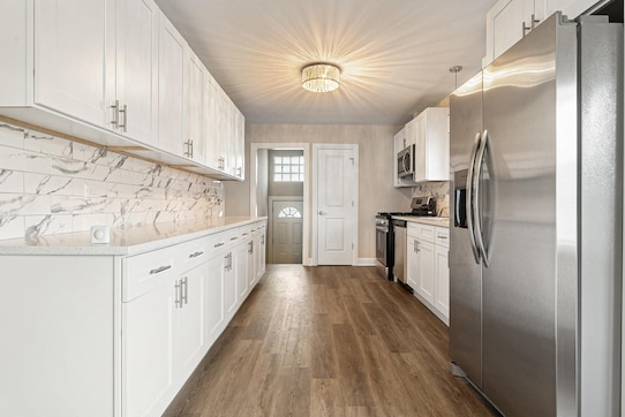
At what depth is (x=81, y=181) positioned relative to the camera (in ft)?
6.52

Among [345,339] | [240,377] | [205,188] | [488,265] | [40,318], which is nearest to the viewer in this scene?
[40,318]

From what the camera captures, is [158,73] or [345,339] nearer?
[158,73]

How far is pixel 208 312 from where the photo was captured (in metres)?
2.27

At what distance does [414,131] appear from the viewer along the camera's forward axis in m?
4.73

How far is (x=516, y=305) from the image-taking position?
59.2 inches

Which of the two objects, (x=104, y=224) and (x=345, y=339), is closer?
(x=104, y=224)

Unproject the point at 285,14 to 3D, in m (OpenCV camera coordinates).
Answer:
(-0.21, -1.47, 2.57)

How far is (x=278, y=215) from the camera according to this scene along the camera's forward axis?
8493 millimetres

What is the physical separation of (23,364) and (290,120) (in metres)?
4.88

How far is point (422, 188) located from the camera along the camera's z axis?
17.5 ft

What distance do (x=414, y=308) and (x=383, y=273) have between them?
66.8 inches

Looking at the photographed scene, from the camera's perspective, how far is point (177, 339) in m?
1.77

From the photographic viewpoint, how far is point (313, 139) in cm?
591

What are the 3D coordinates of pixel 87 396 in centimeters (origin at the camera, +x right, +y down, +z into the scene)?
(-86, 72, 129)

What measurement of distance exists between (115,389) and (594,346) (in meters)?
1.82

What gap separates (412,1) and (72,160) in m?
2.45

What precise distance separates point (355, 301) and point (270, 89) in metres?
2.73

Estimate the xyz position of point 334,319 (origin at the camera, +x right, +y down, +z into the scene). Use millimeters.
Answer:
(209, 1030, 3120)

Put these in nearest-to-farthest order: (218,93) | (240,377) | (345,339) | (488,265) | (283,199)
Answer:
(488,265) → (240,377) → (345,339) → (218,93) → (283,199)

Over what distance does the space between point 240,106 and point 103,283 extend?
407cm

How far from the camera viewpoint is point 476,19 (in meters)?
2.64

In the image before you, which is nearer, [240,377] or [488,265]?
[488,265]
